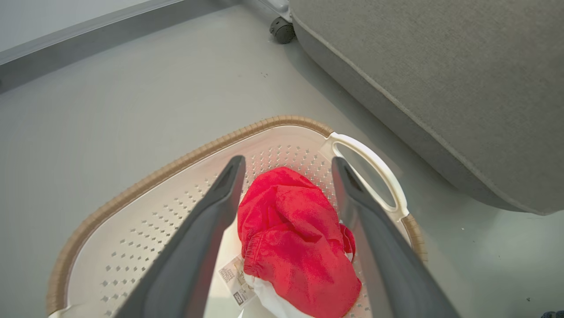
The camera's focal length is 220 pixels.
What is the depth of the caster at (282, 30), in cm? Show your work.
True span: about 6.2 cm
Endpoints: (276, 18), (288, 42)
Apparent span = sqrt((288 - 276)^2 + (42 - 18)^2) = 27 px
Depth = focal length * true span / apparent span = 220 * 6.2 / 27 = 50.5 cm
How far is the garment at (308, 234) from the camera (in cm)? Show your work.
True span: about 11.7 cm
Endpoints: (273, 286), (330, 204)
Apparent span = sqrt((330 - 273)^2 + (286 - 204)^2) = 100 px
Depth = focal length * true span / apparent span = 220 * 11.7 / 100 = 25.7 cm
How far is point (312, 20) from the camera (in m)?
0.381
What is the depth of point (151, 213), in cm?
23.0
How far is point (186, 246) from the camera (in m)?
0.063
